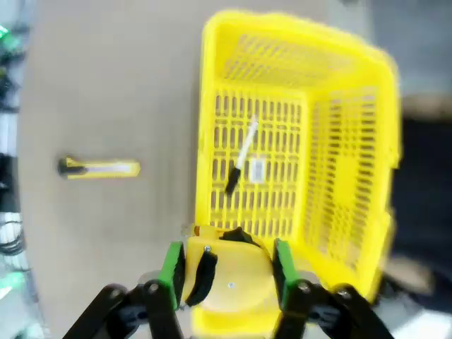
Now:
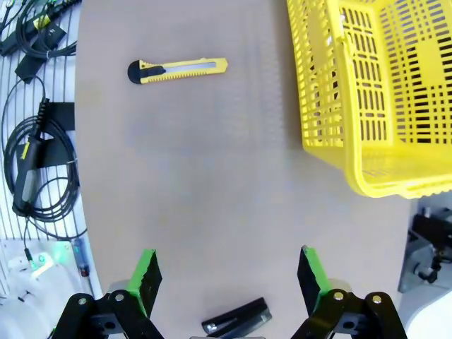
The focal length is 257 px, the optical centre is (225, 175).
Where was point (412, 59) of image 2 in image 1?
[330, 170]
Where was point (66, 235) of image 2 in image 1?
[20, 267]
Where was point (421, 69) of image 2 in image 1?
[335, 185]
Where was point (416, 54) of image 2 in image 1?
[334, 167]
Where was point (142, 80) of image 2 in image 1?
[68, 176]
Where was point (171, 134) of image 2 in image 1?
[93, 224]
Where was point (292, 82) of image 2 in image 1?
hidden
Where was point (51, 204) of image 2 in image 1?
[7, 241]
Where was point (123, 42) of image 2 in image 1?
[55, 134]
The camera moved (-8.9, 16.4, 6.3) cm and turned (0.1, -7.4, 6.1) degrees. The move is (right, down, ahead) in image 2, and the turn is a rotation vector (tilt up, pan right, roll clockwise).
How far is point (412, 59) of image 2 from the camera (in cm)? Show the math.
In image 1: (330, 170)
Lens distortion: too large to triangulate
Depth ~ 31.1 cm
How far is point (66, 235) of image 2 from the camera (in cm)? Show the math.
In image 1: (20, 267)
Lens distortion: too large to triangulate
Depth ~ 49.6 cm
